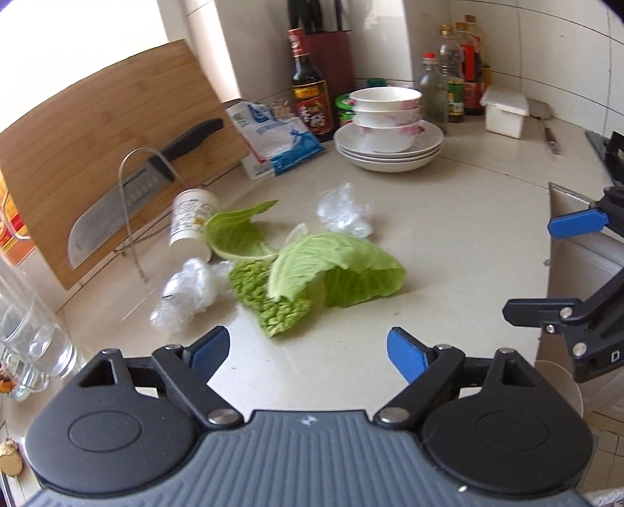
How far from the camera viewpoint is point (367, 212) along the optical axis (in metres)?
0.33

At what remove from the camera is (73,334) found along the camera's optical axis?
301 mm

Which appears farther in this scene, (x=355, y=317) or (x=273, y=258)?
(x=273, y=258)

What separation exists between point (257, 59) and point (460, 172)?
1.479ft

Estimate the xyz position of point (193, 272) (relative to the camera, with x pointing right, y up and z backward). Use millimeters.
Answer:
(-117, -10, -278)

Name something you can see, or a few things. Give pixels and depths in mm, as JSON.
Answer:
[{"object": "soy bottle", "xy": [307, 90], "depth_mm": 486}, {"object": "cutting board", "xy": [113, 129], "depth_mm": 304}, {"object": "knife block", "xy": [332, 58], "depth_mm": 499}]

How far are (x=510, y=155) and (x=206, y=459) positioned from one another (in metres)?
0.60

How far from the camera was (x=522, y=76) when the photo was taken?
0.58m

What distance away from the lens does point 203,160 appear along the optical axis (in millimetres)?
400

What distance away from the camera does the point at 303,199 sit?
1.357 feet

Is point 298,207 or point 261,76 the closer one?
point 298,207

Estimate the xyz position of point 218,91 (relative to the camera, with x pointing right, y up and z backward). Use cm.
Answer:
(-19.0, 36.1, -51.6)

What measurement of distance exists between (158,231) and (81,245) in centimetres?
15.3

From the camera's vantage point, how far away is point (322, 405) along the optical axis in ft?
0.67

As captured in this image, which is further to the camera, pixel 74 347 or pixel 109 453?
pixel 74 347

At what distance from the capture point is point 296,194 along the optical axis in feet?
1.41

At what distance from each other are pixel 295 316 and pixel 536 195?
1.307 feet

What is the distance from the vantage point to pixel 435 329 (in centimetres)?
23.1
